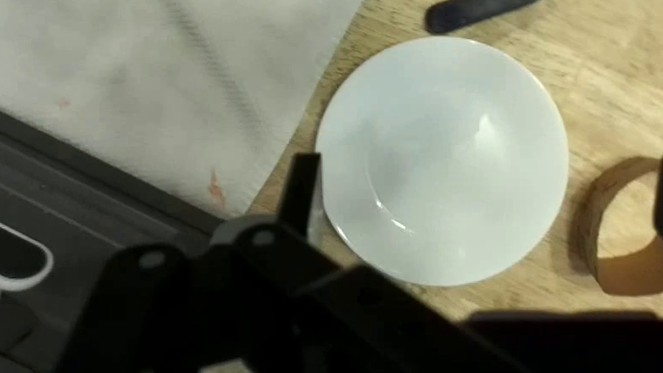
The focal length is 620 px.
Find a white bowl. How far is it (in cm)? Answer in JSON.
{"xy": [440, 134], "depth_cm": 43.1}
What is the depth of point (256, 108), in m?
0.446
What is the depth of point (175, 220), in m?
0.397
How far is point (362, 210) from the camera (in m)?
0.432
